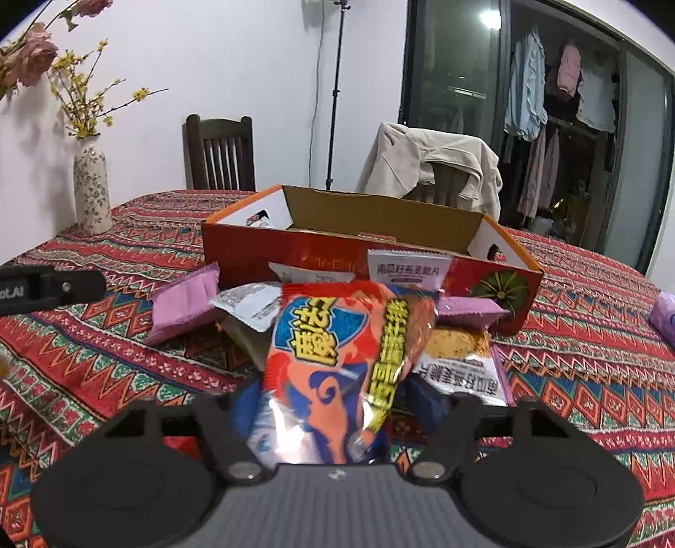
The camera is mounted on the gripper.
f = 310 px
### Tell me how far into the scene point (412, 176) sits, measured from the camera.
about 109.7 centimetres

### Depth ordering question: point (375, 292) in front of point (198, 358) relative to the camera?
yes

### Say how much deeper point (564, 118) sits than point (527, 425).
about 196.6 centimetres

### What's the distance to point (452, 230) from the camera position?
about 44.2 centimetres

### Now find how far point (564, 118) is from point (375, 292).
about 337.3 centimetres

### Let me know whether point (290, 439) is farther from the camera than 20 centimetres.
no

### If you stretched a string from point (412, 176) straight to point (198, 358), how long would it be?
about 109.6 centimetres

